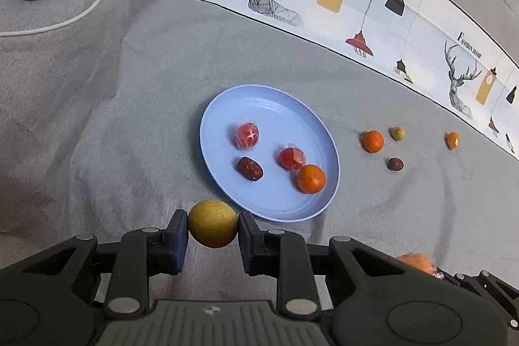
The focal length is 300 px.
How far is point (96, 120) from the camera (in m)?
0.332
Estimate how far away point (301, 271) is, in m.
0.075
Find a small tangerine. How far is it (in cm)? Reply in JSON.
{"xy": [310, 179], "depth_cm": 35.7}
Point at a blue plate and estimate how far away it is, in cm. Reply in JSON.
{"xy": [223, 112], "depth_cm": 38.9}
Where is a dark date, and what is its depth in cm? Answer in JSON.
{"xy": [249, 168], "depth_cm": 35.0}
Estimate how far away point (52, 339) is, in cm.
4.4
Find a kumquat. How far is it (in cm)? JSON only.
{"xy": [452, 140], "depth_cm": 52.8}
